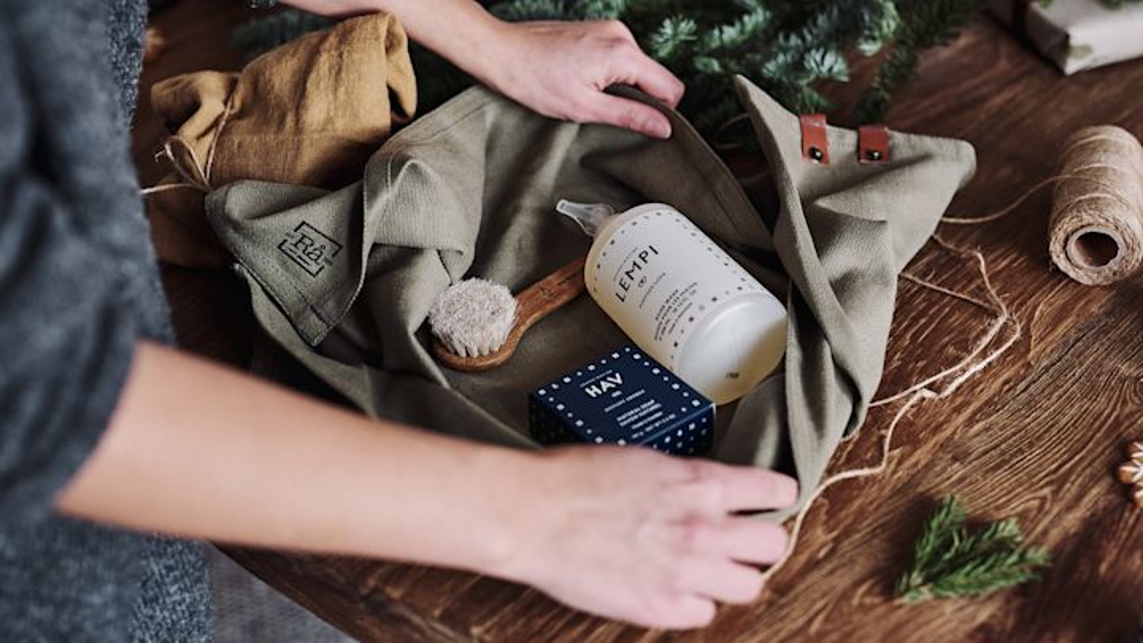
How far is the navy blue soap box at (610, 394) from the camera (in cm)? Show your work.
Opposite edges: (529, 397), (715, 412)
Real size across the line of sight ≈ 11.1 cm
Size in pixels = √((715 − 529)² + (412 − 397)²) = 187 px
Focal length ≈ 1310 px
Distance from the camera = focal length × real size ÷ size in pixels = 1310 × 11.1 ÷ 187 = 77.8 cm
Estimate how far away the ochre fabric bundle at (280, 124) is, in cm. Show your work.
Opposite edges: (143, 188), (417, 99)
Real size across the line of sight ≈ 21.1 cm
Size in pixels = √((417 − 143)² + (188 − 99)²) = 288 px
Distance from the camera = focal length × real size ÷ size in pixels = 1310 × 21.1 ÷ 288 = 96.0 cm
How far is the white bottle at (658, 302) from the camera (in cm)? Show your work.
Opposite edges: (560, 200), (762, 381)
Real size across the line of sight ≈ 17.3 cm
Size in pixels = √((762 − 560)² + (381 − 200)²) = 271 px
Distance from the camera = focal length × real size ÷ size in pixels = 1310 × 17.3 ÷ 271 = 83.6 cm
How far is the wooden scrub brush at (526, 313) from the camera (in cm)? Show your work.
Opposite edges: (437, 359), (584, 275)
Real size across the line of sight ≈ 11.2 cm
Size in pixels = √((584 − 437)² + (359 − 275)²) = 169 px
Distance from the camera = focal length × real size ÷ size in pixels = 1310 × 11.2 ÷ 169 = 86.8 cm
